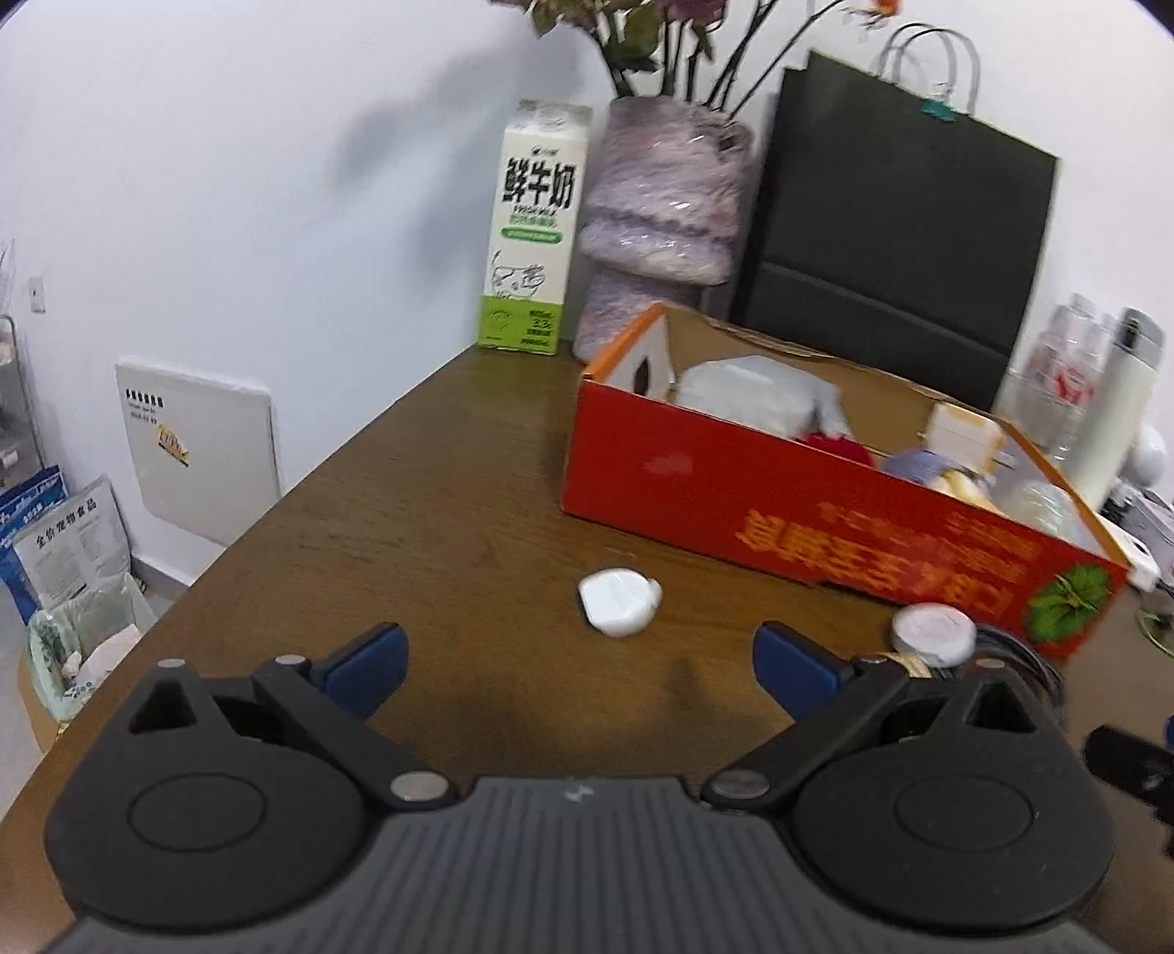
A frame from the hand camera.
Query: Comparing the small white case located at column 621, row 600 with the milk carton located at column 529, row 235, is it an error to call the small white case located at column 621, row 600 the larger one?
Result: yes
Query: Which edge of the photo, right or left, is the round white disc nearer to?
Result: right
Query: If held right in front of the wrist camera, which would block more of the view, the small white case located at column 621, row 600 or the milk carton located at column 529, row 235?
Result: the milk carton
